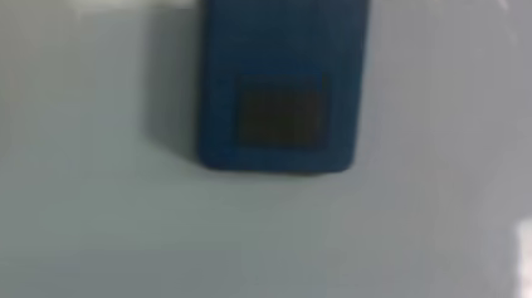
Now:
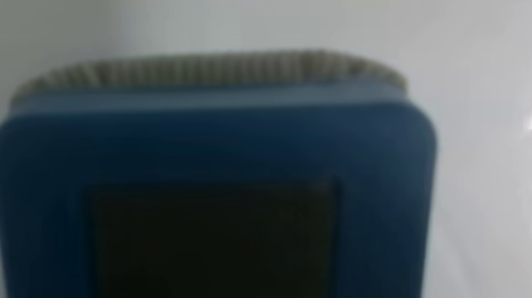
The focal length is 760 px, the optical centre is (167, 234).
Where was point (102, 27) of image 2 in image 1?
out of view
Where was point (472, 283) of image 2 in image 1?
out of view
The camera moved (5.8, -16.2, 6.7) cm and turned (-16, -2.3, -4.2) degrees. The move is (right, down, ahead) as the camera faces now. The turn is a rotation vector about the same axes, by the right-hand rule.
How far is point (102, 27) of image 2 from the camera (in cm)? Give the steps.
Same point in image 1: out of view, so can't triangulate
Estimated depth: about 15.0 cm
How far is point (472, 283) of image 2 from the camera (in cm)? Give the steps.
Same point in image 1: out of view, so can't triangulate
Estimated depth: about 16.7 cm
